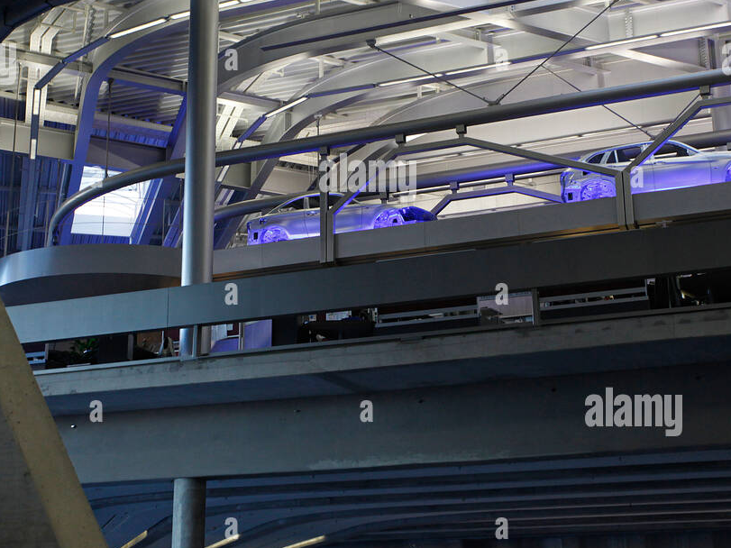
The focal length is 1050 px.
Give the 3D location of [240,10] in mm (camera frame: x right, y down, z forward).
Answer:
(-2494, -5243, 20685)

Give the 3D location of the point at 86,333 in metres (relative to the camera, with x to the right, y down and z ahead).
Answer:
(-3.64, 0.78, 13.82)

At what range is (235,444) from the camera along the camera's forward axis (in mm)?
13729

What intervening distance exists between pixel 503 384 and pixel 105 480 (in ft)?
18.7

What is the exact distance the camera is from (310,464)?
13.3m

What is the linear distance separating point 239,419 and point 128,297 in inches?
84.0

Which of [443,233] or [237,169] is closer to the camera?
[443,233]

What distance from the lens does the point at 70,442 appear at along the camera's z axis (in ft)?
48.6

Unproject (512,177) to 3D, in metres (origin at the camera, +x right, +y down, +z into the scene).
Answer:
(4.20, -2.77, 29.92)

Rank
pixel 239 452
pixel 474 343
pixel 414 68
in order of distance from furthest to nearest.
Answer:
1. pixel 414 68
2. pixel 239 452
3. pixel 474 343

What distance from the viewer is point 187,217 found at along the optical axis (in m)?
14.9

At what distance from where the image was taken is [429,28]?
72.8 feet

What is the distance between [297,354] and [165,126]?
18066mm

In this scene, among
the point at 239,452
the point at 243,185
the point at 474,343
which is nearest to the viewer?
the point at 474,343

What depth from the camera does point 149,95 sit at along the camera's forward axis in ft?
87.6

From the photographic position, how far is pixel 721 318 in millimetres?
10670

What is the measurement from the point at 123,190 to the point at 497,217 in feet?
59.5

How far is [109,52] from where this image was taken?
21.1 m

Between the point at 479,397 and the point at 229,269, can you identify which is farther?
the point at 229,269

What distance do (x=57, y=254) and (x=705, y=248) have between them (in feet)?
35.7

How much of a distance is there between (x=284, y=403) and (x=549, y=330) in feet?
13.0

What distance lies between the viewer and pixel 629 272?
11.2 m

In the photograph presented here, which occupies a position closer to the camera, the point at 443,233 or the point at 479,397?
the point at 479,397
